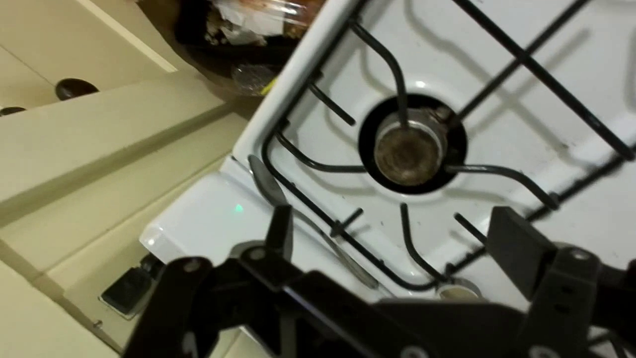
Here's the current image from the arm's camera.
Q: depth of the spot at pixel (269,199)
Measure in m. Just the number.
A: 0.358
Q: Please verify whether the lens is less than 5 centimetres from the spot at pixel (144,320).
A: no
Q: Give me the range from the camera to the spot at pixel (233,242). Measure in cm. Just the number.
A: 35.2
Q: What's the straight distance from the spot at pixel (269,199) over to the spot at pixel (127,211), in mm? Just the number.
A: 164
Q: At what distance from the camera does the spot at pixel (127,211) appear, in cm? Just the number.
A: 39.7
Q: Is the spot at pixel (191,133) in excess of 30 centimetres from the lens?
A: yes
